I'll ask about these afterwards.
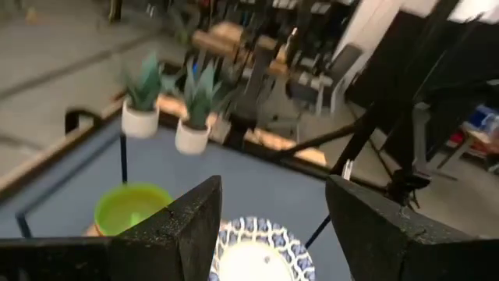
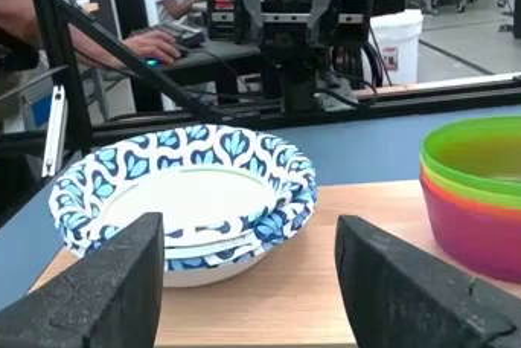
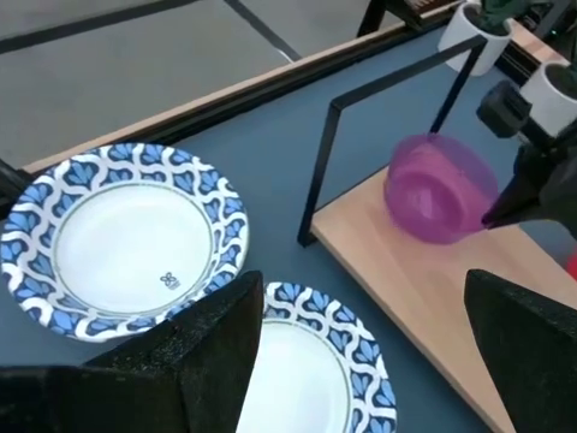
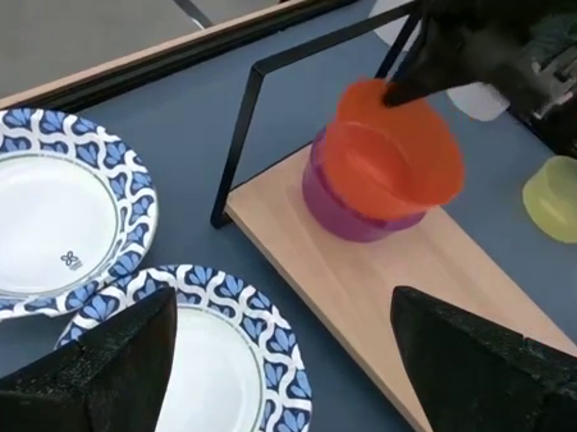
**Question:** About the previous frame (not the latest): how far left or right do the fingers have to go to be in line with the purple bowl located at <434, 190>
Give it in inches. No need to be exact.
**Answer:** 4 in to the right

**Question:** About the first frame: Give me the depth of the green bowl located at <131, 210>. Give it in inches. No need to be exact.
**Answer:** 17 in

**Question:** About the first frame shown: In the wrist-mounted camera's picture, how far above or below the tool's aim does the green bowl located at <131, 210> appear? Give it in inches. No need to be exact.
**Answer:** 8 in down

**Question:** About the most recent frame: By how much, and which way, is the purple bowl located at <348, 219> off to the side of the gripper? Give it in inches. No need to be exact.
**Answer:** 3 in to the right

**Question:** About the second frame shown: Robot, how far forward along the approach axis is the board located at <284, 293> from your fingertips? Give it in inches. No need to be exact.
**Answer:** 6 in

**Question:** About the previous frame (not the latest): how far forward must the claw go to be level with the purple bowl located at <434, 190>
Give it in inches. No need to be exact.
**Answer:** 11 in

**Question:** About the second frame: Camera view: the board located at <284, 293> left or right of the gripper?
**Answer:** right

